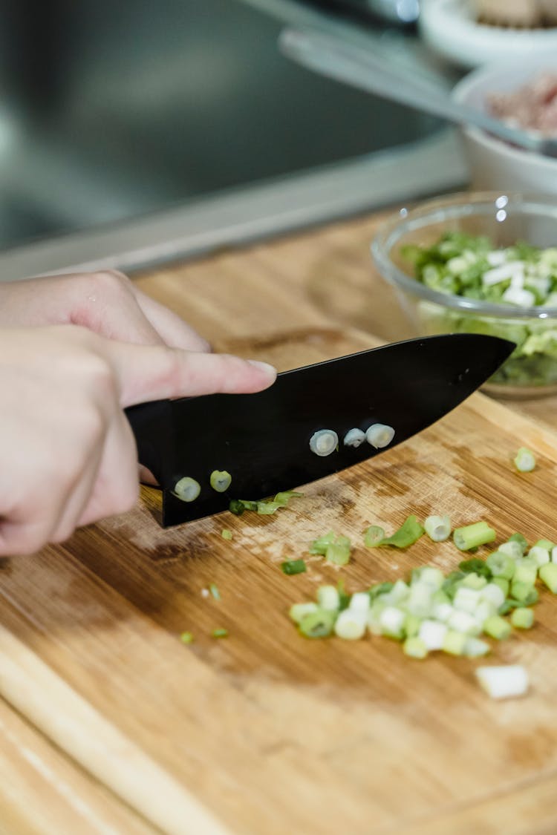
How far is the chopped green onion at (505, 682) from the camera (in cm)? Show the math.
Opposite edges: (478, 682), (529, 680)
Physical size across the view: about 2.0 cm
Apparent size = sqrt((529 - 478)^2 + (682 - 680)^2) = 51 px
Focal length: about 1880 px
Distance = focal length * physical size / apparent size = 1880 * 2.0 / 51 = 73.7 cm
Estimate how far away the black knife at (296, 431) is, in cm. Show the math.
Opposite edges: (135, 445), (514, 345)
Physical size across the view: about 17.2 cm
Apparent size = sqrt((514 - 135)^2 + (445 - 345)^2) = 392 px
Distance = focal length * physical size / apparent size = 1880 * 17.2 / 392 = 82.5 cm
